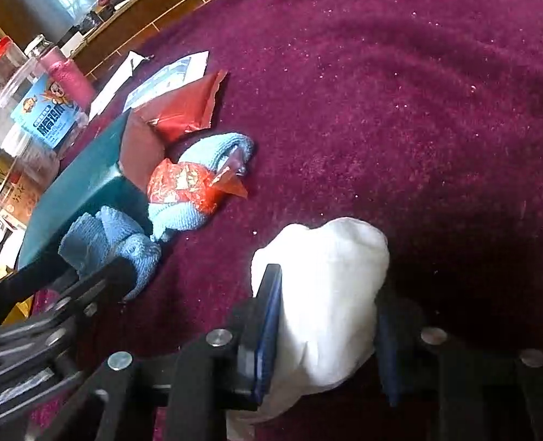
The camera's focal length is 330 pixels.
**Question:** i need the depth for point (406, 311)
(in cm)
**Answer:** 8.8 centimetres.

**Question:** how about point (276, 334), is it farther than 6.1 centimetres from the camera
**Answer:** Yes.

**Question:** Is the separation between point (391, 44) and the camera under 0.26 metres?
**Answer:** Yes.

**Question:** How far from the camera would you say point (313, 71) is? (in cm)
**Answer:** 22.5 centimetres.

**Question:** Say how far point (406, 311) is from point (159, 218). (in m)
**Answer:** 0.148 metres.

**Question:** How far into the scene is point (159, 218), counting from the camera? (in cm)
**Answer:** 19.0 centimetres.

